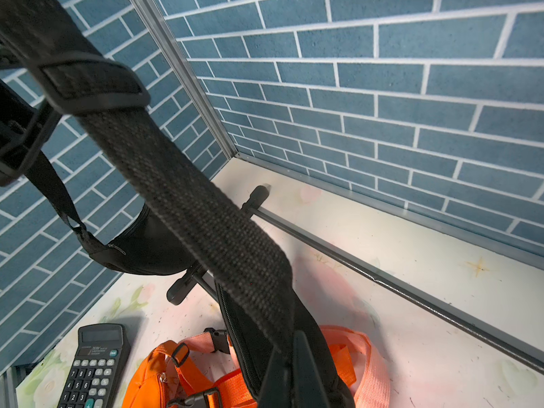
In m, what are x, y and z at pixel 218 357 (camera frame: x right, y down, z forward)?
(-0.090, 0.247, 0.392)

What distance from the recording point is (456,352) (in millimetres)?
291

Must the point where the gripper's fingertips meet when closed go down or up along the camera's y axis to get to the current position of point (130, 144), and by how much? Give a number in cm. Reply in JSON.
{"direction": "up", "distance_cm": 7.0}

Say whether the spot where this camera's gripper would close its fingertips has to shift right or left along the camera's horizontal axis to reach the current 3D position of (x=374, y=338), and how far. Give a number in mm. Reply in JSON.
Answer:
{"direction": "right", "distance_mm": 150}

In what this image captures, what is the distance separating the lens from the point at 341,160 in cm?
47.8

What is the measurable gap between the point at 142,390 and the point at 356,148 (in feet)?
1.604

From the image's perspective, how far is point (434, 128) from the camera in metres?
0.308

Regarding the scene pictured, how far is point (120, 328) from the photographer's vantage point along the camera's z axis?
0.455 meters

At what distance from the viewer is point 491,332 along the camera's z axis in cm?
29.0

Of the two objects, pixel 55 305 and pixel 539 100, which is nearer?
pixel 539 100

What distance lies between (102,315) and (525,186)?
2.656ft

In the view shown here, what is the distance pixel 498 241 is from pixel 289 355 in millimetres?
473

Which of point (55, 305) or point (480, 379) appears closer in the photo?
point (480, 379)

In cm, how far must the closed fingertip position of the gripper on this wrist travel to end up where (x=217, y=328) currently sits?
38.4

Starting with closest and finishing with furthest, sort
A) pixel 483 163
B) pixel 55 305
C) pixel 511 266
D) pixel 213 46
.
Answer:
1. pixel 483 163
2. pixel 511 266
3. pixel 213 46
4. pixel 55 305

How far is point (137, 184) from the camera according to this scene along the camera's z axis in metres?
0.068

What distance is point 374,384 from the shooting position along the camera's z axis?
10.66 inches

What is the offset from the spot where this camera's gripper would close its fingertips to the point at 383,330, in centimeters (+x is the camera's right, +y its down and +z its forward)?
(16.4, 12.7, 24.1)

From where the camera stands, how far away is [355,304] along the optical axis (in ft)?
1.209

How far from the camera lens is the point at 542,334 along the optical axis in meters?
0.271

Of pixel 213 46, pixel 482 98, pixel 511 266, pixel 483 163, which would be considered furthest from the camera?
pixel 213 46

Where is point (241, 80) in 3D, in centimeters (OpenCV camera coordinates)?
(-6.2, -24.7, 50.5)

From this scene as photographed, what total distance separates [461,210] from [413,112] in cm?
19.0

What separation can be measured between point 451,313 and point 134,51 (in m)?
0.757

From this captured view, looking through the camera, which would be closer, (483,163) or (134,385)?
(483,163)

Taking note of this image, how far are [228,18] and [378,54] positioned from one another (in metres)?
0.270

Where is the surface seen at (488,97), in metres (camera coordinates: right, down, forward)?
(0.245, -0.113, 0.247)
